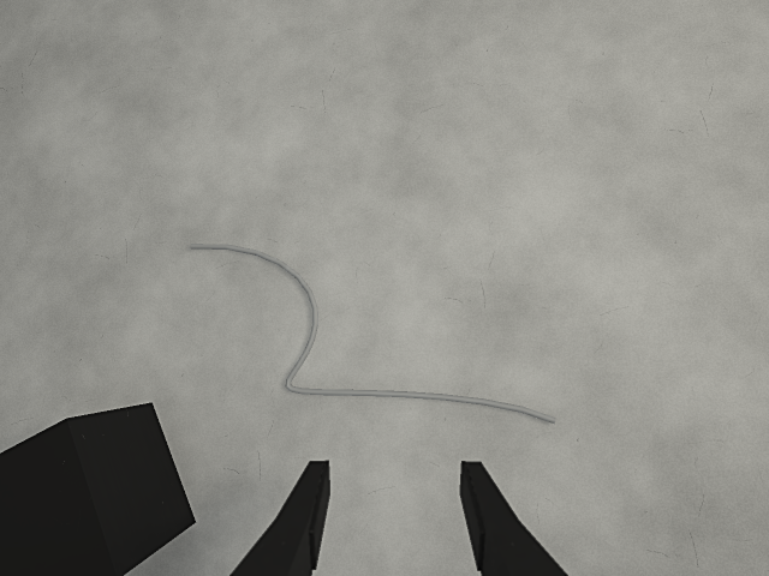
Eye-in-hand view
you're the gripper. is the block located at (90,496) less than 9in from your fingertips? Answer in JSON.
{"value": true}
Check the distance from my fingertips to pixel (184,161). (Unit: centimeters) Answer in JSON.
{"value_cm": 22.9}
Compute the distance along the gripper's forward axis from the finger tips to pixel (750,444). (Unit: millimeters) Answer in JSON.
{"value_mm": 58}
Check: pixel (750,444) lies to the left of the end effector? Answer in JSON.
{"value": false}
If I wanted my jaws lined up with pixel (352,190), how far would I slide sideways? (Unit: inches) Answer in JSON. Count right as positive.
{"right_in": -0.9}
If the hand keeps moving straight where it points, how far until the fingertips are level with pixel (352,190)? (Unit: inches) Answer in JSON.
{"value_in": 5.2}
